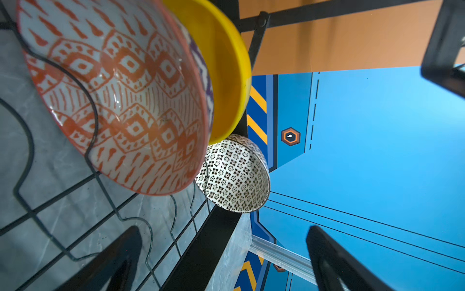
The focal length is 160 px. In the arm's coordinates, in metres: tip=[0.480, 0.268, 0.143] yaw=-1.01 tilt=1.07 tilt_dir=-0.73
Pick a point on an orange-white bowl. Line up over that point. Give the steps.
Orange-white bowl: pixel (120, 95)
Spot straight below the gripper: (113, 184)
Offset right in the image ~ 0.006 m
Offset up in the image ~ 0.074 m
Image right, in the arm's axes = (cos(yaw), sin(yaw)) = (cos(-1.01), sin(-1.01)) = (0.532, -0.847)
Image up, in the arm's axes = (-sin(yaw), cos(yaw)) = (0.847, 0.532)
Move = offset right * image right + offset up * image up = 0.006 * (0.532, -0.847) + 0.074 * (0.847, 0.532) = (0.066, 0.034) m
Goal = tip + move = (0.480, 0.268) + (0.066, 0.034) = (0.546, 0.302) m
Length of the move = sqrt(0.066**2 + 0.034**2) = 0.074 m
Lined up to begin with (within 0.02 m)? 0.074 >= 0.02, so no
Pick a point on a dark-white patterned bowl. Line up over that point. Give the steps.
Dark-white patterned bowl: pixel (234, 176)
Spot straight below the gripper: (113, 184)
Offset right in the image ~ 0.155 m
Offset up in the image ~ -0.044 m, after correcting for the viewing angle (in raw pixels, the point is above the landing spot)
Image right, in the arm's axes = (cos(yaw), sin(yaw)) = (cos(-1.01), sin(-1.01)) = (0.532, -0.847)
Image up, in the arm's axes = (-sin(yaw), cos(yaw)) = (0.847, 0.532)
Move = offset right * image right + offset up * image up = 0.155 * (0.532, -0.847) + (-0.044) * (0.847, 0.532) = (0.045, -0.155) m
Goal = tip + move = (0.480, 0.268) + (0.045, -0.155) = (0.525, 0.113) m
Length of the move = sqrt(0.045**2 + (-0.155)**2) = 0.161 m
Lined up to begin with (within 0.02 m)? 0.161 >= 0.02, so no
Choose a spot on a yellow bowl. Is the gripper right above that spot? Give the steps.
Yellow bowl: pixel (226, 62)
Spot straight below the gripper: (113, 184)
Offset right in the image ~ 0.041 m
Offset up in the image ~ 0.095 m
Image right, in the arm's axes = (cos(yaw), sin(yaw)) = (cos(-1.01), sin(-1.01)) = (0.532, -0.847)
Image up, in the arm's axes = (-sin(yaw), cos(yaw)) = (0.847, 0.532)
Move = offset right * image right + offset up * image up = 0.041 * (0.532, -0.847) + 0.095 * (0.847, 0.532) = (0.102, 0.016) m
Goal = tip + move = (0.480, 0.268) + (0.102, 0.016) = (0.582, 0.284) m
Length of the move = sqrt(0.102**2 + 0.016**2) = 0.103 m
Lined up (within 0.02 m)? 0.103 >= 0.02, so no
